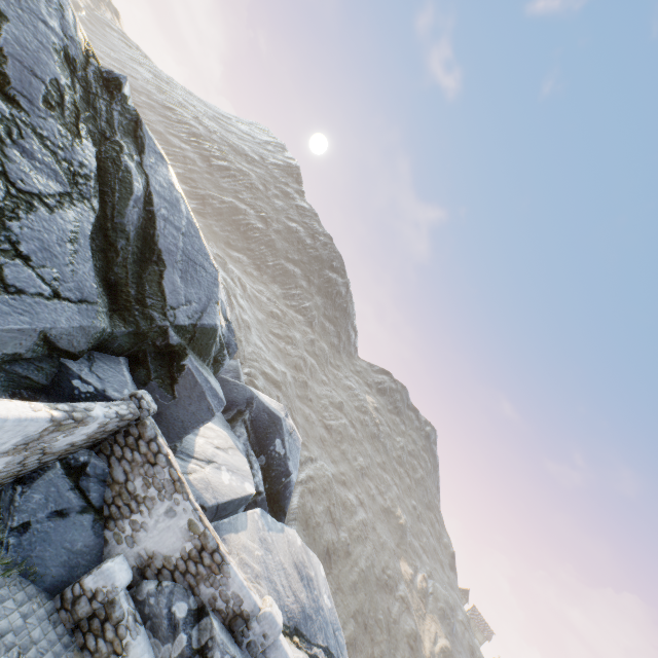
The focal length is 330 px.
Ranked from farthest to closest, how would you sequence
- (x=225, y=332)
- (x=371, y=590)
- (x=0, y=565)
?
(x=371, y=590) > (x=225, y=332) > (x=0, y=565)

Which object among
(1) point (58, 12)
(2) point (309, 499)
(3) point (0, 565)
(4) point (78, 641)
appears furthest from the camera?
(2) point (309, 499)

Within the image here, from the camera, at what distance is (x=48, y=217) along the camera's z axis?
769cm

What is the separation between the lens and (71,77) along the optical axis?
9688 mm

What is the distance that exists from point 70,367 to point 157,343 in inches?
94.8

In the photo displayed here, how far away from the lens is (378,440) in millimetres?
78250

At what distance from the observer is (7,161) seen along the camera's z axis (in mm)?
7266

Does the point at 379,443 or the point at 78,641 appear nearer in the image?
the point at 78,641

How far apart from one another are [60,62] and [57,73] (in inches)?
19.4

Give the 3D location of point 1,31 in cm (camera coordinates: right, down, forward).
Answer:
(-796, -724, 800)

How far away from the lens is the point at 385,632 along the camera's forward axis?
35406mm

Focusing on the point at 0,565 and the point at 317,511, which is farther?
the point at 317,511

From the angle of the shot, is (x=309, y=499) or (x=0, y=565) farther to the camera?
(x=309, y=499)

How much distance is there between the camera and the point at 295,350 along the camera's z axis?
204 feet

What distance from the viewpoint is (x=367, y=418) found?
78.2 metres

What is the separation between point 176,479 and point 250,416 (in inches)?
376

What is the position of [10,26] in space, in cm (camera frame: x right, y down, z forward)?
(-790, -751, 816)

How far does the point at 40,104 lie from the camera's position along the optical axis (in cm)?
834

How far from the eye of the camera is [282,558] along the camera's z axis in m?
13.2

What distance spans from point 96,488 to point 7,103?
368 inches

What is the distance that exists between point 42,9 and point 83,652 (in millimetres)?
16003

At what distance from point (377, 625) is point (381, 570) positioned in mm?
8502

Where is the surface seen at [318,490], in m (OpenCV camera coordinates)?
(-1.26, 18.87, 38.34)
